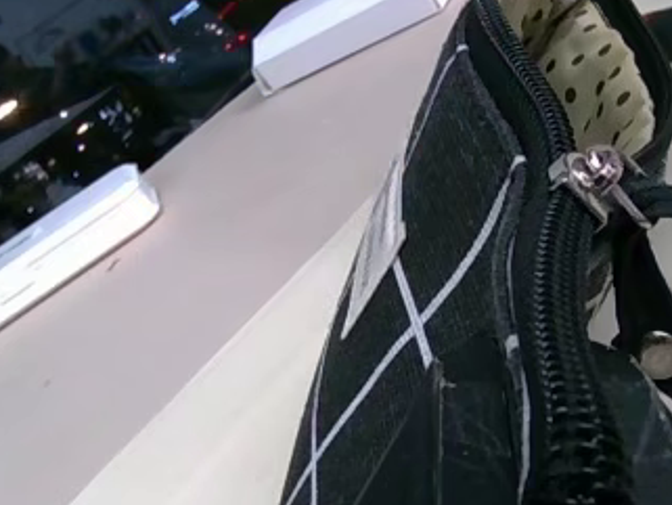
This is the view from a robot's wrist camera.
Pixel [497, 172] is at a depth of 120 millimeters.
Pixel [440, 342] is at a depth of 116 millimeters.
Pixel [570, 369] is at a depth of 73 millimeters.
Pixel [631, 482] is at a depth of 64 millimeters.
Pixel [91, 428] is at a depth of 338 millimeters.
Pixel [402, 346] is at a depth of 134 millimeters.
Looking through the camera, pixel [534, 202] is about 103 millimeters away.
